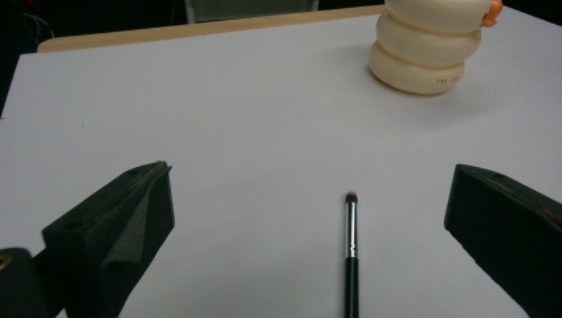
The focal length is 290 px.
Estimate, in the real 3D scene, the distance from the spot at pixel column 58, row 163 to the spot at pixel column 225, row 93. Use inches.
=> 6.0 in.
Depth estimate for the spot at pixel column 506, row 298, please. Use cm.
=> 16.3 cm.
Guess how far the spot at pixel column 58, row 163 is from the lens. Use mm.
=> 209 mm.
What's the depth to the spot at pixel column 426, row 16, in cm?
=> 25.6 cm.
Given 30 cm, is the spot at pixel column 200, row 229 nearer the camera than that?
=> Yep.
